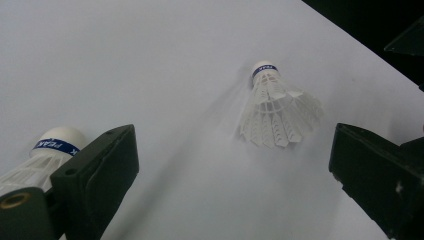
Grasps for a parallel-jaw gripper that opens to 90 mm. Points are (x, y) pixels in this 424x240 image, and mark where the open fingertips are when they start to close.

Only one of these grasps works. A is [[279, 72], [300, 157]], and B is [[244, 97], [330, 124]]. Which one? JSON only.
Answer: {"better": "B", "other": "slips"}

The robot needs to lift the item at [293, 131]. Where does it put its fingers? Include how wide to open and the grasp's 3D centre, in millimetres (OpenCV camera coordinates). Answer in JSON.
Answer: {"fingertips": [[245, 95], [329, 125]], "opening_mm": 80, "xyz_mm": [64, -7, 182]}

